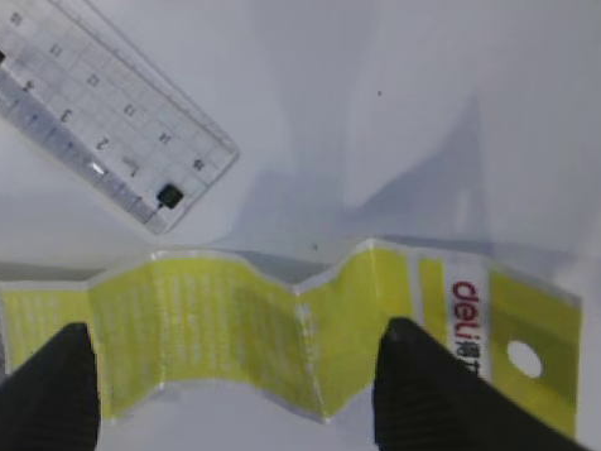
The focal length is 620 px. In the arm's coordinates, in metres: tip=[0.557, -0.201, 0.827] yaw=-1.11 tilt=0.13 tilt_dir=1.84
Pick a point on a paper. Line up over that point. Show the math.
Paper: pixel (211, 315)
Spot straight below the gripper: (244, 272)
Gap right in the picture ≈ -0.008 m
Gap up in the picture ≈ -0.014 m
Picture right, in the arm's axes = (cos(yaw), sin(yaw)) = (cos(-1.11), sin(-1.11)) = (0.445, -0.896)
Picture up, in the arm's axes = (-sin(yaw), cos(yaw)) = (0.896, 0.445)
Move = gap right × picture right + gap up × picture up = -0.008 × (0.445, -0.896) + (-0.014) × (0.896, 0.445) = (-0.016, 0.001) m
Target = tip + move = (0.557, -0.201) + (-0.016, 0.001) = (0.541, -0.200) m
Distance to move = √((-0.016)² + 0.001²) = 0.016 m
Lined up to begin with (within 0.02 m)? 0.016 < 0.02, so yes
